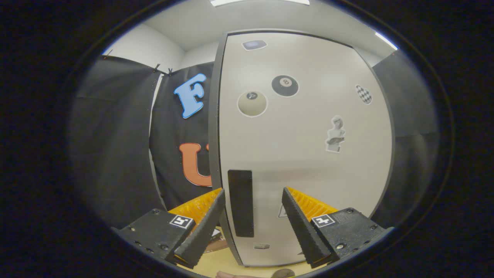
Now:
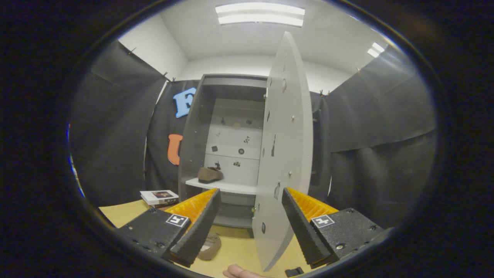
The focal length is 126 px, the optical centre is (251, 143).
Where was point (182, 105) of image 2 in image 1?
[189, 99]
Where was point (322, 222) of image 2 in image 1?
on the gripper
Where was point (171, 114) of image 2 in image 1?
[176, 115]
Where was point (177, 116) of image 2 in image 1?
[185, 116]
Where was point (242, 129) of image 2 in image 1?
hidden
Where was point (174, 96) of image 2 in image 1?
[175, 91]
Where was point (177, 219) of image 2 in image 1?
on the gripper
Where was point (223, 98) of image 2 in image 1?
hidden
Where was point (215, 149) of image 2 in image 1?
hidden
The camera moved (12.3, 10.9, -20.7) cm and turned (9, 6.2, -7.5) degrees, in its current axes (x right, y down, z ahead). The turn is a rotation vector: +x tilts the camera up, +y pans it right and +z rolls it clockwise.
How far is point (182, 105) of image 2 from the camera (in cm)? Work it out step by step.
In image 1: (189, 99)
Lens distortion: too large to triangulate
Estimated depth ≈ 109.2 cm
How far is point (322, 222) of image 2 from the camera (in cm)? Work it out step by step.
In image 1: it moves with the camera, so can't triangulate
Estimated depth ≈ 6.3 cm
